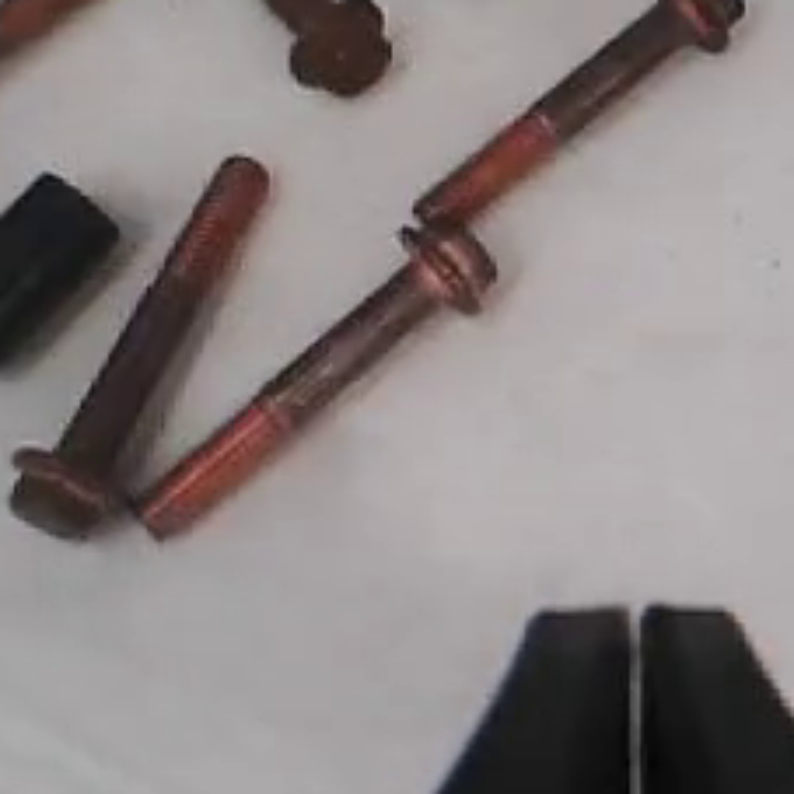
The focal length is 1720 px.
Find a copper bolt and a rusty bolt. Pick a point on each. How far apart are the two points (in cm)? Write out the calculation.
Copper bolt: pixel (445, 274), depth: about 30.8 cm
Rusty bolt: pixel (694, 12), depth: about 33.4 cm
Difference in the image plane: about 6.8 cm
Depth difference = 33.4 - 30.8 = 2.6 cm
Total distance = sqrt(difference in the image plane^2 + depth difference^2) = sqrt(6.8^2 + 2.6^2) = 7.3 cm
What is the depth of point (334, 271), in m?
0.324
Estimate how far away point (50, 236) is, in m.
0.308
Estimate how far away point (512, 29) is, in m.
0.348
